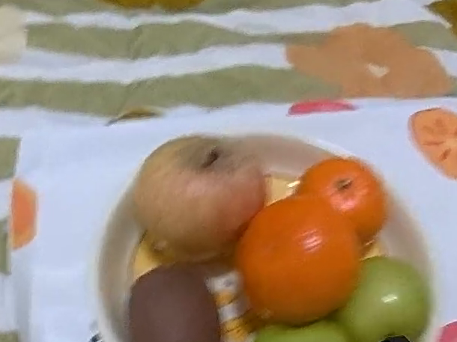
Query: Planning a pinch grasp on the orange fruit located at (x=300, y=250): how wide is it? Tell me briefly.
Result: The orange fruit located at (x=300, y=250): about 59 millimetres.
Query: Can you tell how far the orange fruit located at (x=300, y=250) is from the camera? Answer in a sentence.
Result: The depth is 204 millimetres.
